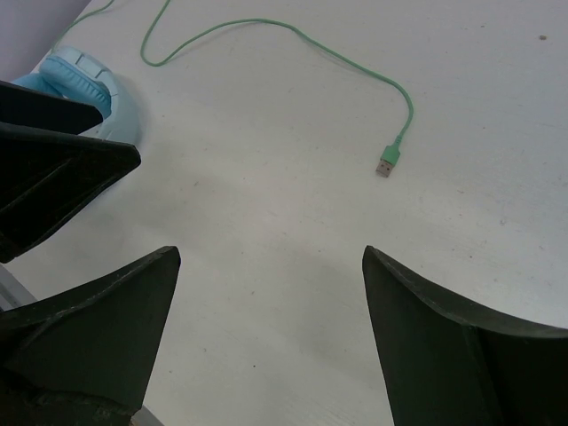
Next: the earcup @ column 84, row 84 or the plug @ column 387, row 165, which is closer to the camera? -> plug
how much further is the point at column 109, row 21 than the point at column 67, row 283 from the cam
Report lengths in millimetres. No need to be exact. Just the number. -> 190
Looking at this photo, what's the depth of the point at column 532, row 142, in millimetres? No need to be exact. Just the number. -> 295
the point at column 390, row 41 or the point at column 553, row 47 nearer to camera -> point at column 553, row 47
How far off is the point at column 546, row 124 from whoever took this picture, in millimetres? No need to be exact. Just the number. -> 297
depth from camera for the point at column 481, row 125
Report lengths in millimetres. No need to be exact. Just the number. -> 315
